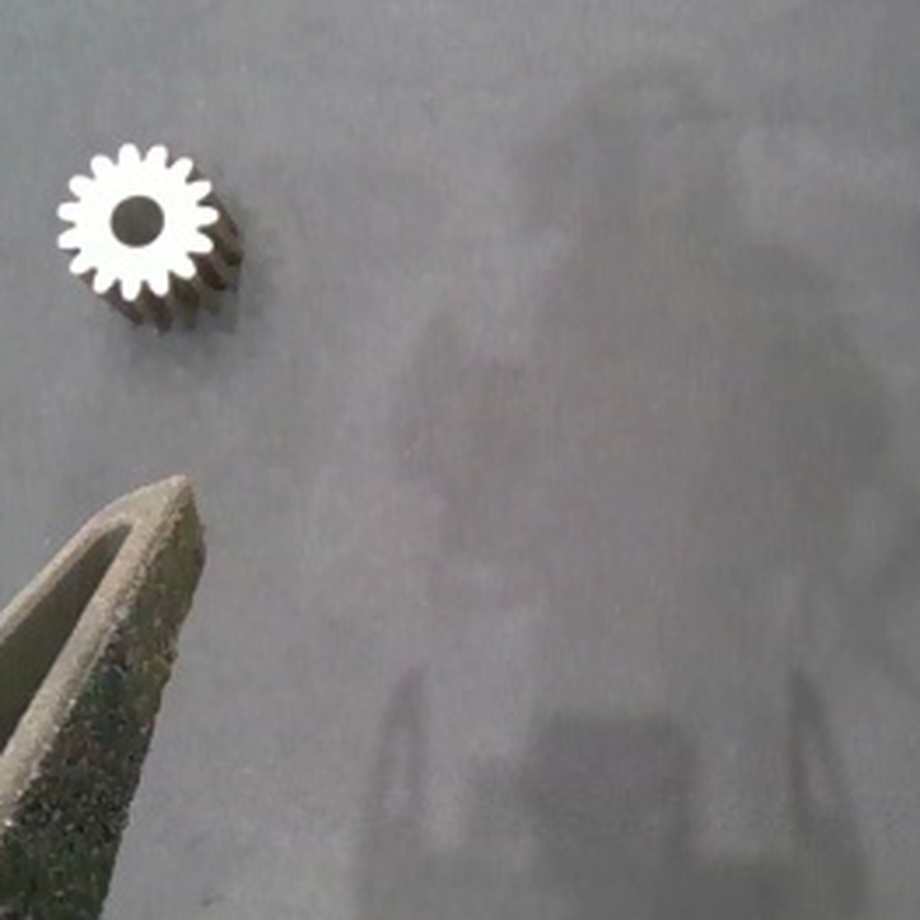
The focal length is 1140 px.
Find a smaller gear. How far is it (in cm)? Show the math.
Pixel: (148, 236)
Edges: (102, 292), (202, 175)
Size in pixels = √((202 - 102)² + (292 - 175)²) = 154 px
Actual size ≈ 4.0 cm
Depth = focal length × actual size / size in pixels = 1140 × 4.0 / 154 = 29.6 cm
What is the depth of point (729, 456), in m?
0.313
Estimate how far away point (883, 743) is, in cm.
30.3
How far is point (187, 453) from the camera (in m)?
0.316
